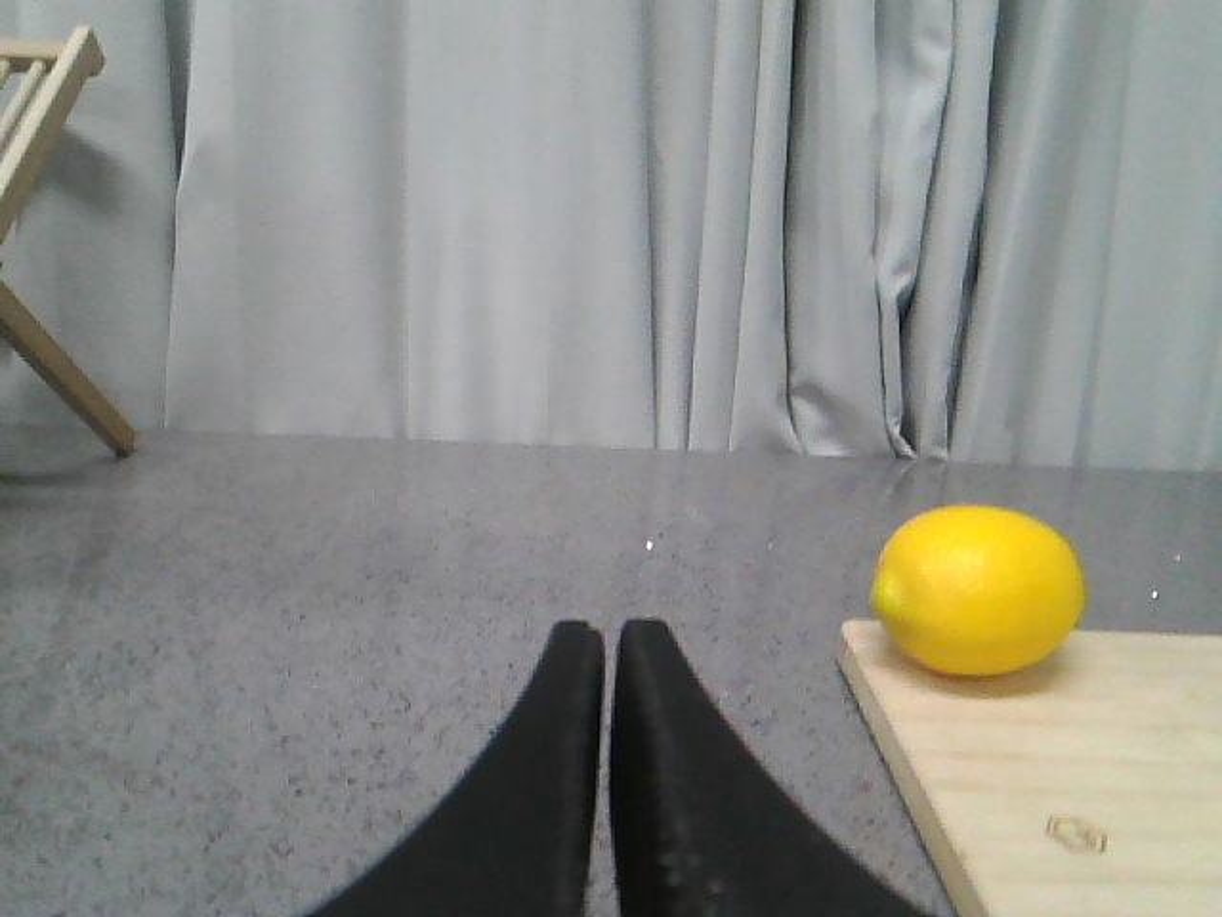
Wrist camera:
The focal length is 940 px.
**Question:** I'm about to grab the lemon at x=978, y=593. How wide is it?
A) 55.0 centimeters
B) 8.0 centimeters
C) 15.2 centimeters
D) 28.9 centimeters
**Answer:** B)

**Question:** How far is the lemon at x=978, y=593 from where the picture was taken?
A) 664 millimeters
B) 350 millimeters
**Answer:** B)

